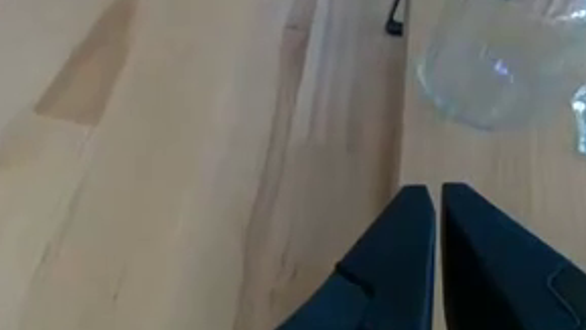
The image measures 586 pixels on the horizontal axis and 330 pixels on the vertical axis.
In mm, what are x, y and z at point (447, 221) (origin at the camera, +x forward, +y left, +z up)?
(89, -21, -8)

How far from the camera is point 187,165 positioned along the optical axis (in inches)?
13.28

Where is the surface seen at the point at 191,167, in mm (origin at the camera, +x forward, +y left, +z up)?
(337, 49, 0)

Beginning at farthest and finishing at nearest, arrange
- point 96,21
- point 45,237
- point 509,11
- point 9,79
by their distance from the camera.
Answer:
1. point 96,21
2. point 9,79
3. point 45,237
4. point 509,11

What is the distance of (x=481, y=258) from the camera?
0.252 ft

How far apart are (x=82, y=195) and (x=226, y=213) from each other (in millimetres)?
65

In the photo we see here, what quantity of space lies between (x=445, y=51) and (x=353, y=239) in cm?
10.4

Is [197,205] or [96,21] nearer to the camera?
[197,205]

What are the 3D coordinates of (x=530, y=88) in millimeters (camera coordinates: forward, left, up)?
(317, -118, 38)

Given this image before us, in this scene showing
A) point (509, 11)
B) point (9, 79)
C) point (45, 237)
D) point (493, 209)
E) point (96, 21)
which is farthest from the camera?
point (96, 21)

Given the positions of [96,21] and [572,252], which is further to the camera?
[96,21]

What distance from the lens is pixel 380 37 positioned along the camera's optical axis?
1.348 feet

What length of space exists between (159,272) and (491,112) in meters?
0.18

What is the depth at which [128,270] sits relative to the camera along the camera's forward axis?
304 millimetres

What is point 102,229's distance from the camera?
312mm

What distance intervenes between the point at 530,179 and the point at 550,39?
0.228 feet

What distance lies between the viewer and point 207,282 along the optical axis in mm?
307

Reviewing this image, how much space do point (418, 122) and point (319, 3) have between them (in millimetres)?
136

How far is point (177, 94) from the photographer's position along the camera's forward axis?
0.36 metres

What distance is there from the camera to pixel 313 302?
0.226ft

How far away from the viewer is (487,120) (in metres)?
0.33

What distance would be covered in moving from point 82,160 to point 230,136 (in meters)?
0.07

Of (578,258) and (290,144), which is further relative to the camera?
(290,144)
